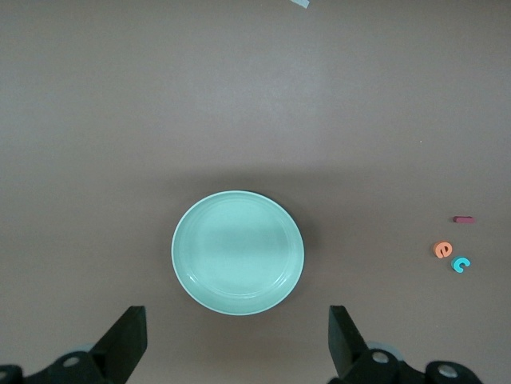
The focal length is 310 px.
The lateral shift required before the jaws line up with the green plate at [238, 244] is 2.0 cm left.
The axial distance from the jaws to the green plate at [238, 244] is 30.9 cm.
